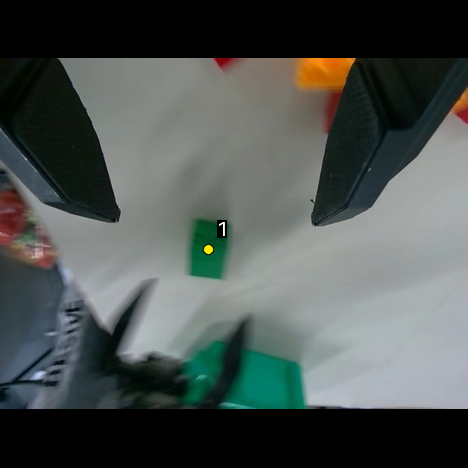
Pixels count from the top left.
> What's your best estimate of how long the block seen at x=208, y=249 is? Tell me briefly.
5.5 centimetres or so.
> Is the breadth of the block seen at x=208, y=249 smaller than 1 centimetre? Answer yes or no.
No.
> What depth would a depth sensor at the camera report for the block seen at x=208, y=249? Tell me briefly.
25.6 centimetres, roughly.
